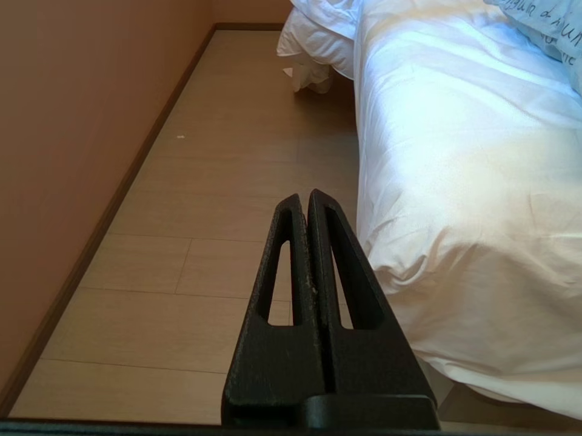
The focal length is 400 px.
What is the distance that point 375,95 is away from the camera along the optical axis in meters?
0.658

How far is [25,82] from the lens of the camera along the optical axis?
2.613 feet

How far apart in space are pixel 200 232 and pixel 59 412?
0.565m

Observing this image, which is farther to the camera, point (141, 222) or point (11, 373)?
point (141, 222)

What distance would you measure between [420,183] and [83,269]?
92.2 cm

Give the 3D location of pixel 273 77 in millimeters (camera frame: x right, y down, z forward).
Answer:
(-90, -694, 1947)

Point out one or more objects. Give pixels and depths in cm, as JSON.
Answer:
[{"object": "bed", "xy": [488, 182], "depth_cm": 43.9}, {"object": "wooden floor", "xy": [221, 182], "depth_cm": 134.3}]

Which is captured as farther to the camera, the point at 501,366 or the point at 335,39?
the point at 335,39

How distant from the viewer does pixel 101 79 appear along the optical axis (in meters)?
1.098

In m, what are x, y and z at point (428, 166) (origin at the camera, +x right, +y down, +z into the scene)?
(0.161, -0.061, 0.474)

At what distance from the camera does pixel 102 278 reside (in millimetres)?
1022

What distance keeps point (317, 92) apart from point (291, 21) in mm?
583

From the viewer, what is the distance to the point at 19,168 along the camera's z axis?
786 mm

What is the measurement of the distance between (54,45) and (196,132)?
70.2 cm

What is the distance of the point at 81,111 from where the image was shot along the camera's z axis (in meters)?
1.006

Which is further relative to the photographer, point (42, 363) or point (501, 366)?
point (42, 363)

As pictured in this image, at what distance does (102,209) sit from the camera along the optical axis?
3.720 feet

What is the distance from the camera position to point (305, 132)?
5.201ft
